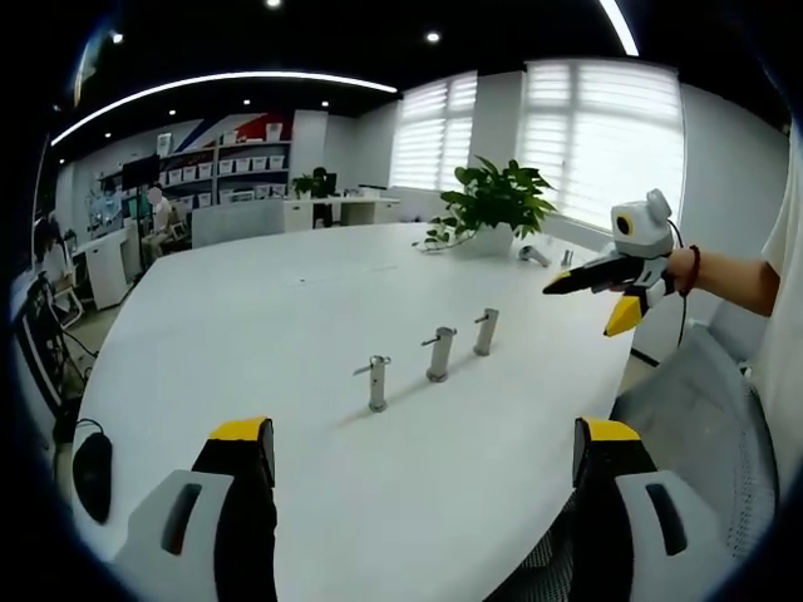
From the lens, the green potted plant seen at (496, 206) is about 80.9 cm away.
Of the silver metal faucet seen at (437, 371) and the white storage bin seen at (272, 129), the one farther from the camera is the white storage bin.
